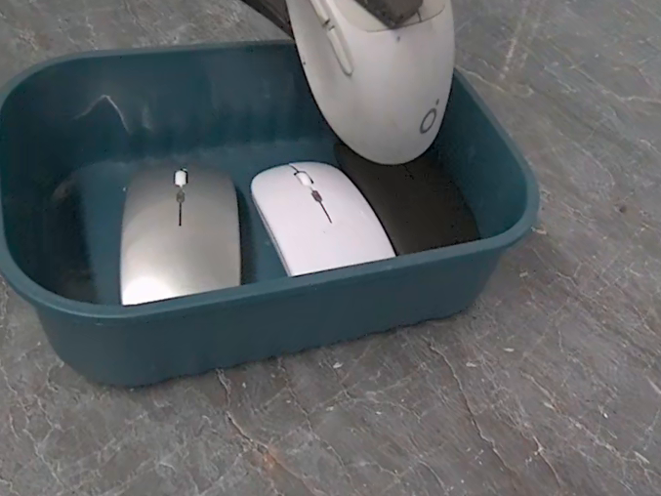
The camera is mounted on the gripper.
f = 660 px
Query: Estimate the distance between the camera and pixel <352, 429>.
Result: The camera sees pixel <352, 429> at a depth of 0.297 metres.
Query: Is pixel <424, 388> in excess of 0.5 metres from the lens?
Result: No
Query: please estimate depth for pixel <187, 234>
Result: Pixel <187, 234> lies at roughly 0.328 metres from the camera.
Query: Looking at this photo, what's the depth of pixel <44, 213>?
Result: Pixel <44, 213> is at a depth of 0.341 metres.
Query: Are the camera and pixel <522, 134> more than 0.3 metres apart?
Result: Yes
Query: From the camera, how far is pixel <547, 345>?
Result: Along the camera's viewing axis, pixel <547, 345> is 0.344 metres out.
Query: What's the z-distance of pixel <482, 281> from the camera?
Result: The range from the camera to pixel <482, 281> is 0.322 metres.
